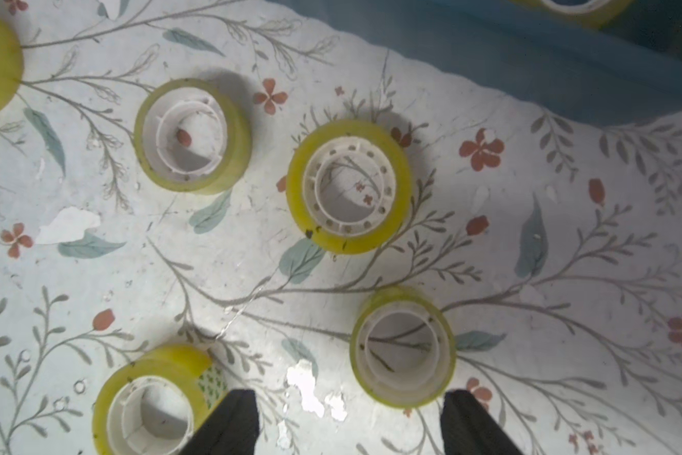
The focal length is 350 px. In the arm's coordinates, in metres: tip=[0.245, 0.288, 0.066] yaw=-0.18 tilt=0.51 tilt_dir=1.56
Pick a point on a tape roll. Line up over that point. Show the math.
Tape roll: pixel (158, 397)
Going straight down, the gripper lands at: (358, 358)
Gap right in the image: about -0.091 m
Gap up in the image: about -0.024 m
Image right, in the arm's axes = (cos(yaw), sin(yaw)) = (cos(-0.18), sin(-0.18)) = (0.984, -0.179)
Image up, in the arm's axes = (-sin(yaw), cos(yaw)) = (0.179, 0.984)
Move = gap right * image right + gap up * image up = -0.091 * (0.984, -0.179) + (-0.024) * (0.179, 0.984) = (-0.094, -0.007) m
Goal = tip + move = (0.245, 0.288) + (-0.094, -0.007) = (0.151, 0.281) m
Distance to move = sqrt((-0.094)^2 + (-0.007)^2) = 0.094 m
Lined up already (within 0.02 m)? 0.094 >= 0.02, so no
